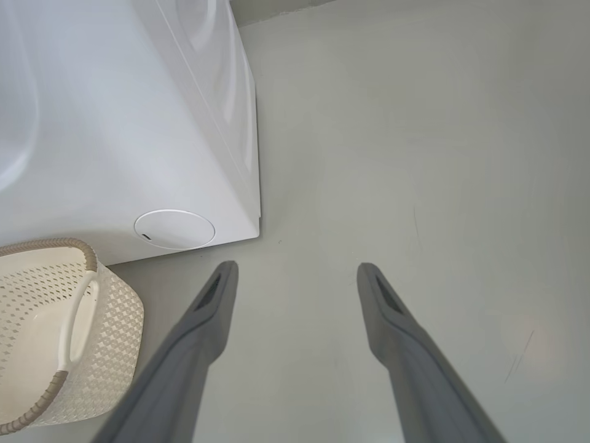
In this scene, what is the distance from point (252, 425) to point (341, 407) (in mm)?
98

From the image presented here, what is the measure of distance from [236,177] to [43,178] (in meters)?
0.201

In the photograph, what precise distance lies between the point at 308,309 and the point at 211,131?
9.33 inches

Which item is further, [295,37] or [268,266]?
[295,37]

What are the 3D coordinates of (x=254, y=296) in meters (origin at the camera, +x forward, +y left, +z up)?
(0.398, 0.054, -0.101)

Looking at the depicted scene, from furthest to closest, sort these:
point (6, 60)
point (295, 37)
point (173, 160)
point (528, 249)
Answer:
point (295, 37), point (528, 249), point (173, 160), point (6, 60)

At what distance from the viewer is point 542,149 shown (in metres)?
0.427

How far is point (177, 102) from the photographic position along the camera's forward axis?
246 millimetres

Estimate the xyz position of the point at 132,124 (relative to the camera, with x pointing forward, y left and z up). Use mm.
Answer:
(257, 143, 85)

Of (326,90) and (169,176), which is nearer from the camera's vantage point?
(169,176)

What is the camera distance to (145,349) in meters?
0.390

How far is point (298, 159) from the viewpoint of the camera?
51.6cm

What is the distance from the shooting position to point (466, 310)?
337 mm

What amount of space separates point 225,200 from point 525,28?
2.280ft

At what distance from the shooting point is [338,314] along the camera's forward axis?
14.29 inches

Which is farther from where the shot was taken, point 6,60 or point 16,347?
point 16,347

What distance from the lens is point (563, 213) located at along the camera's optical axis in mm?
371

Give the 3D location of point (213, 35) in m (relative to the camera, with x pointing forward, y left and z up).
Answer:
(0.366, 0.102, 0.232)

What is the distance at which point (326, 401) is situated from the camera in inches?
12.47

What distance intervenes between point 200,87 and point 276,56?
48.9 cm

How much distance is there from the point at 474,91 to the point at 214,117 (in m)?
0.462

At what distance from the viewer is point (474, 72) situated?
21.39 inches

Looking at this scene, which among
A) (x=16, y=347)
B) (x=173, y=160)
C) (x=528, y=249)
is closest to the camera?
(x=173, y=160)
